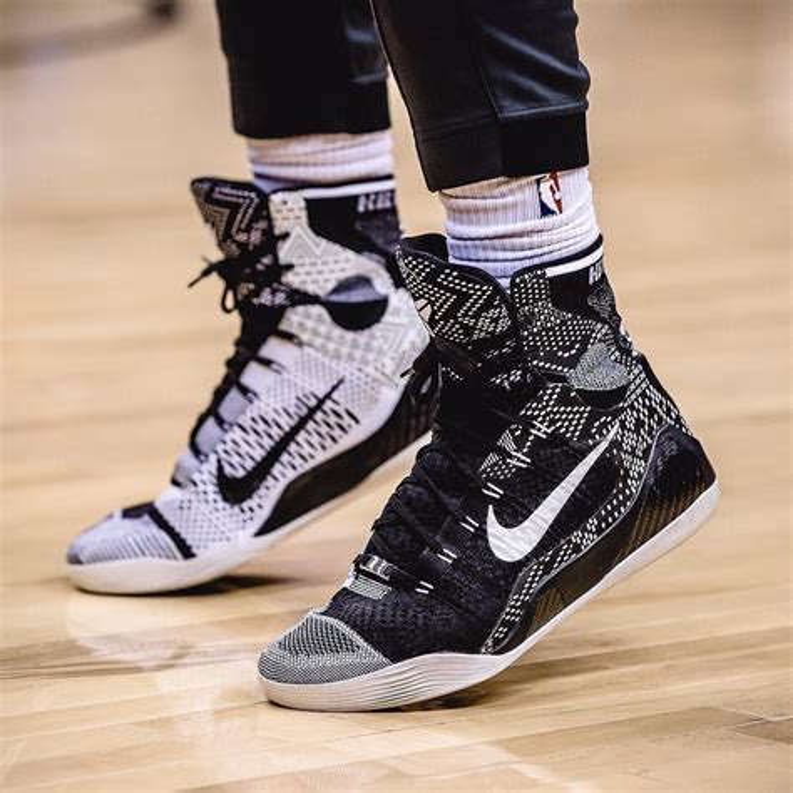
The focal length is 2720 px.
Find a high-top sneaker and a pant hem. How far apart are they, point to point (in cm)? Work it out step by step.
High-top sneaker: at (504, 492), depth ≈ 170.9 cm
Pant hem: at (504, 149), depth ≈ 166.0 cm
Offset across the image ≈ 21.1 cm
Depth offset = 170.9 - 166.0 = 4.9 cm
Straight-line distance = √(offset across the image² + depth offset²) = √(21.1² + 4.9²) = 21.7 cm
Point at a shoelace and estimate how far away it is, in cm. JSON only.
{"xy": [460, 434], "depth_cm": 172.7}
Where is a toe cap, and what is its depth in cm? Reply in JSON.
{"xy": [318, 653], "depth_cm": 170.2}
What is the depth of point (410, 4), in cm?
164.8
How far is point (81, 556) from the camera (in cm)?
199.7
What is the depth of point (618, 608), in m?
1.899
